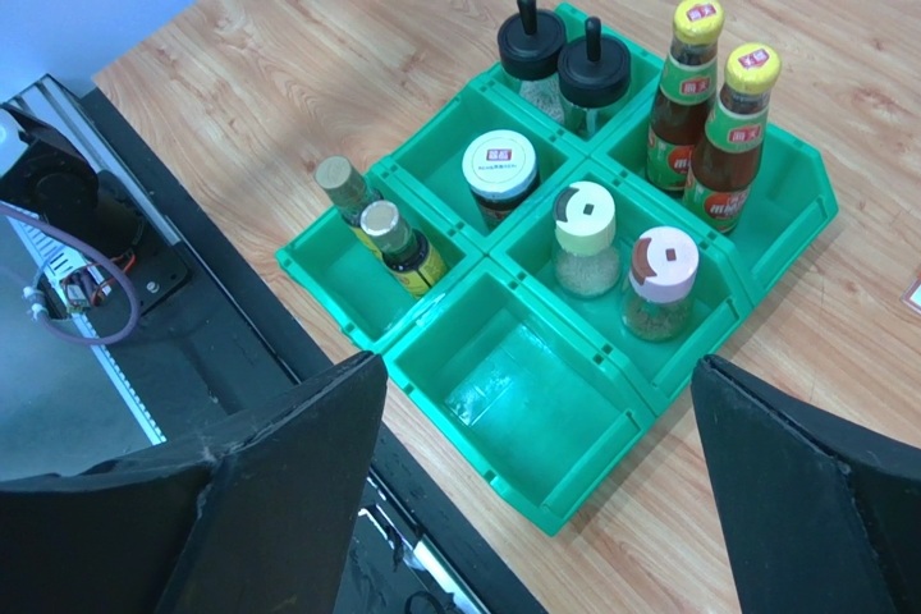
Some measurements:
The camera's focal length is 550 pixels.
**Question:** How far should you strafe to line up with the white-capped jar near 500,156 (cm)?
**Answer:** 3.1 centimetres to the left

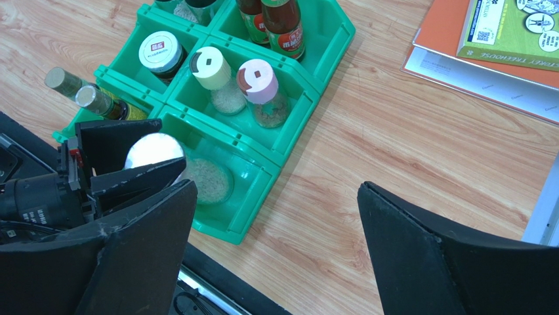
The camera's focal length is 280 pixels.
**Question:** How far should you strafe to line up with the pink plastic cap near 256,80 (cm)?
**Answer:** 2.3 centimetres to the left

